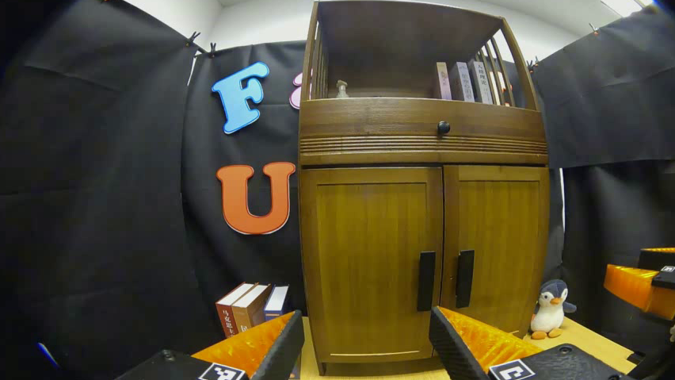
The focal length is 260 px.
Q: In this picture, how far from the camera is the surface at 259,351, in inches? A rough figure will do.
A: That's 4 in.
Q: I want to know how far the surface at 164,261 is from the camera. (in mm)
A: The surface at 164,261 sits about 663 mm away.
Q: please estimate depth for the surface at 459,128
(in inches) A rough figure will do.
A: Around 17 in.
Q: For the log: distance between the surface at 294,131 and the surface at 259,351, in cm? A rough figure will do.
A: About 89 cm, straight-line.
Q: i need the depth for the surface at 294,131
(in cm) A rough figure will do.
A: I'd estimate 91 cm.
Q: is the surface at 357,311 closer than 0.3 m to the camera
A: no
